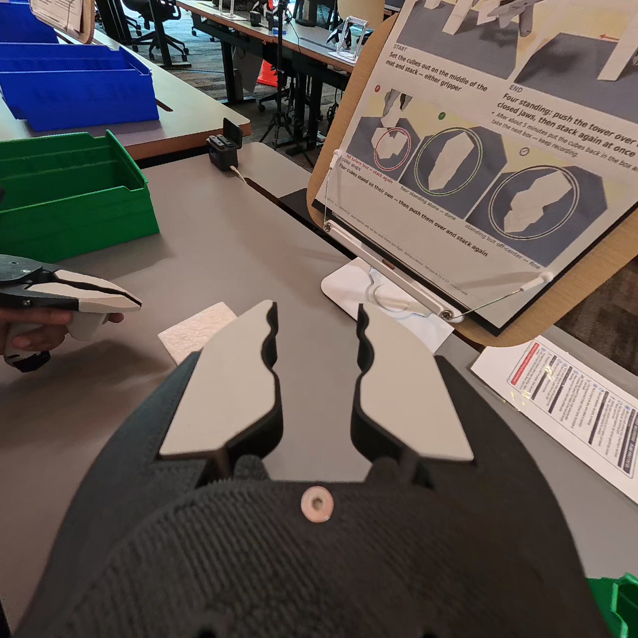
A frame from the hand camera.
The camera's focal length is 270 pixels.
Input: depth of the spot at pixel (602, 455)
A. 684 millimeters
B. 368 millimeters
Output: B.
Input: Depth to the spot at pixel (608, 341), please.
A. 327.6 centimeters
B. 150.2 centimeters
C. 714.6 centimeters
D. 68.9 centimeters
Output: B.
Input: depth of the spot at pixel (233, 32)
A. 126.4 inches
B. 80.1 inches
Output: B.
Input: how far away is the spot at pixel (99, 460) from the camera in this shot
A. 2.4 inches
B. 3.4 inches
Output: A.
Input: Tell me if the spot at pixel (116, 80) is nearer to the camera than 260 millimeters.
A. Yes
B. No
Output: B.
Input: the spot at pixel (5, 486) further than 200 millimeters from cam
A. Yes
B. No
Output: A.
